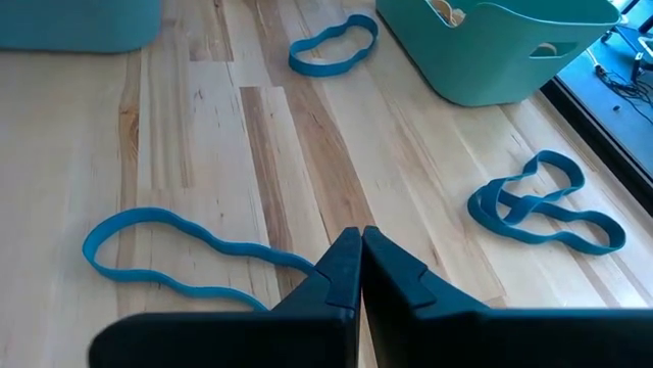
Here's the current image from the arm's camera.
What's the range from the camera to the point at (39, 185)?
22.7 centimeters
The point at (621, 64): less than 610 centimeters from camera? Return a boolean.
true
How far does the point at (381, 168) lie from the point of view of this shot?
30.9 centimeters
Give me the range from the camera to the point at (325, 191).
28.0 centimeters
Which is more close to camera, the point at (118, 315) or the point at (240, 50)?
the point at (118, 315)
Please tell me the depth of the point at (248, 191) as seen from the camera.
26.3 centimeters
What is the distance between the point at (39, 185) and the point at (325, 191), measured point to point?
20.5 centimeters
